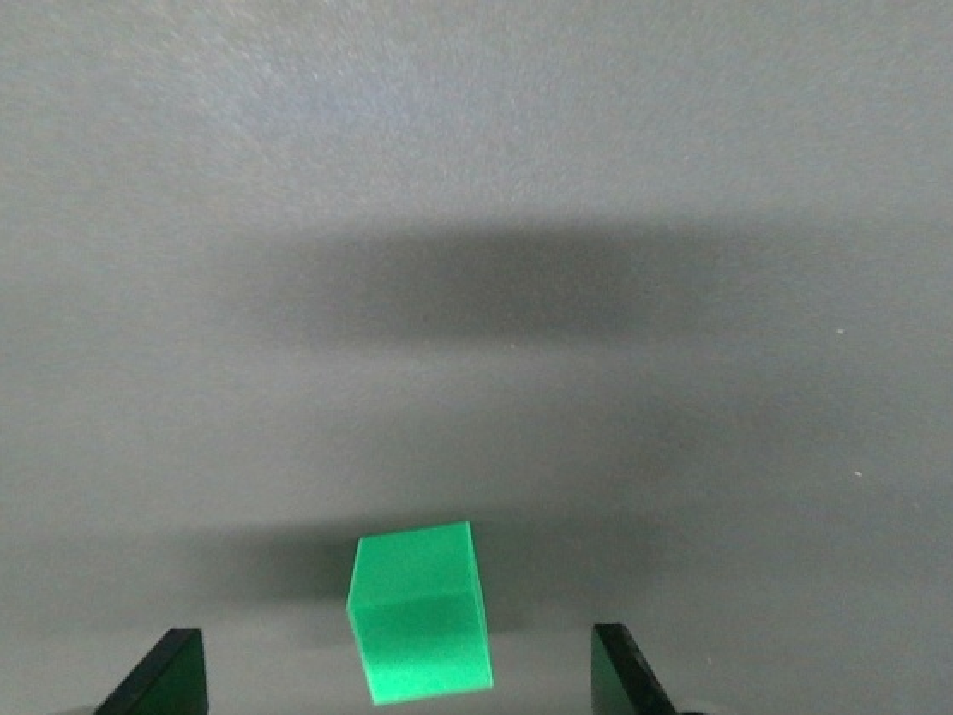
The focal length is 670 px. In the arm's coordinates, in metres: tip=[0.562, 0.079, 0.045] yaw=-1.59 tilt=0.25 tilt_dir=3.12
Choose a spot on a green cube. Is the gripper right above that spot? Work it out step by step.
Green cube: at (422, 612)
Going straight down, the gripper lands at: (403, 633)
Error right in the image ≈ 0.005 m
Error up in the image ≈ 0.006 m
Image right, in the arm's axes = (cos(yaw), sin(yaw)) = (cos(-1.59), sin(-1.59)) = (-0.019, -1.000)
Image up, in the arm's axes = (-sin(yaw), cos(yaw)) = (1.000, -0.019)
Move = error right * image right + error up * image up = 0.005 * (-0.019, -1.000) + 0.006 * (1.000, -0.019) = (0.006, -0.005) m
Target = tip + move = (0.562, 0.079) + (0.006, -0.005) = (0.568, 0.074) m
Distance to move = sqrt(0.006^2 + (-0.005)^2) = 0.008 m
Lined up (within 0.02 m)? 0.008 < 0.02, so yes
